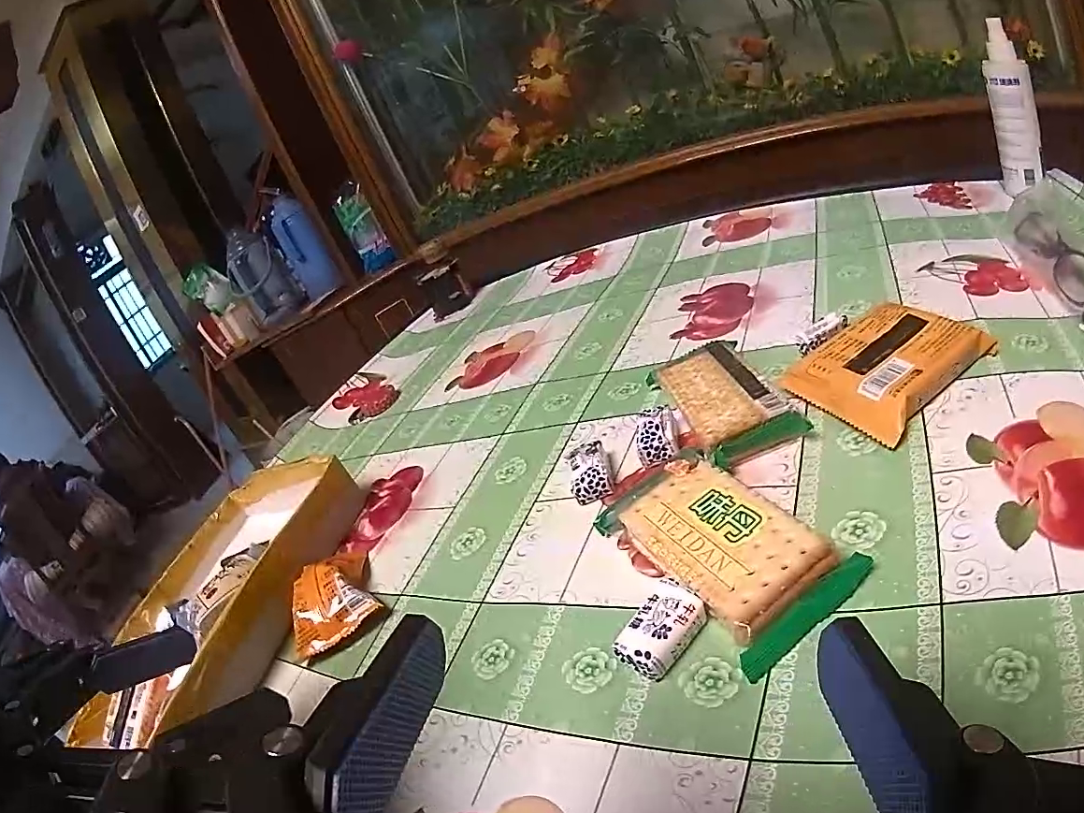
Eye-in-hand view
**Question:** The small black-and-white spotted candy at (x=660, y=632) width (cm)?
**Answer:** 2

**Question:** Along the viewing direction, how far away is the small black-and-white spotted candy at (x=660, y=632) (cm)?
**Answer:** 20

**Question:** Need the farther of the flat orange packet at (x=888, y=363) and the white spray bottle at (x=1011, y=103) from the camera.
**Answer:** white spray bottle

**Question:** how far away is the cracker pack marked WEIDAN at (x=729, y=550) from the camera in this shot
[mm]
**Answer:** 211

